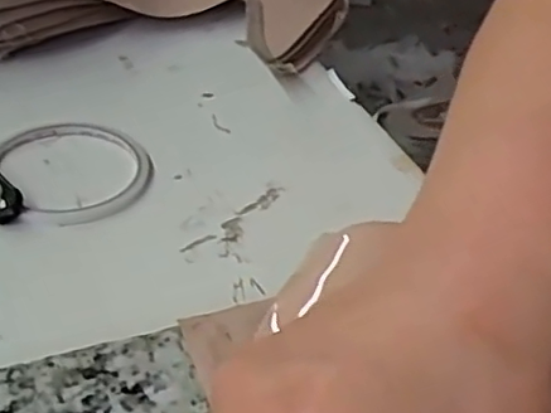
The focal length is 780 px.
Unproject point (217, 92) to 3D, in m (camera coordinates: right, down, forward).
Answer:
(-0.036, -0.071, 0.484)

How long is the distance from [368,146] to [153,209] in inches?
5.37

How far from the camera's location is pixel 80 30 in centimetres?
50.3

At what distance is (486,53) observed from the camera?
299 mm

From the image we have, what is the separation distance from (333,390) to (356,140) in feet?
0.986

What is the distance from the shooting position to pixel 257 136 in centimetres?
45.6

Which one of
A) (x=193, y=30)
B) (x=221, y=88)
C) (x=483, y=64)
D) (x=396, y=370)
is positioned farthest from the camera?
(x=193, y=30)

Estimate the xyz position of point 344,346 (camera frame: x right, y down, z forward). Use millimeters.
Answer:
(16, 33, 181)

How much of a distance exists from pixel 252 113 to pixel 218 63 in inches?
2.65

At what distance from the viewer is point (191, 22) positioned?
0.542m

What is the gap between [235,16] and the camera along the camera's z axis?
55.4 centimetres

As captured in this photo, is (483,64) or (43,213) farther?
(43,213)

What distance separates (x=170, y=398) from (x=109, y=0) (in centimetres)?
32.9

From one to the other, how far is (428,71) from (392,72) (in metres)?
0.108

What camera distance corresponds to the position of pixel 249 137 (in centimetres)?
45.5

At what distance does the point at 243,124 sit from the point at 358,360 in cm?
30.2

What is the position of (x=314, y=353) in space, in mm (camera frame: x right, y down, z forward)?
(9, 34, 182)

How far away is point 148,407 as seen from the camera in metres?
0.262

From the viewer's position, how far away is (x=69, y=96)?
0.459 meters

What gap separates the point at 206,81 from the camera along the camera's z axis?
1.622 feet

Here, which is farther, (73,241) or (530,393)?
(73,241)

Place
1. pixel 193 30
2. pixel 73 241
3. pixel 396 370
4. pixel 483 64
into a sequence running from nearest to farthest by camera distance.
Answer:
pixel 396 370
pixel 483 64
pixel 73 241
pixel 193 30

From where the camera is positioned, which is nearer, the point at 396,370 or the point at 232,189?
the point at 396,370
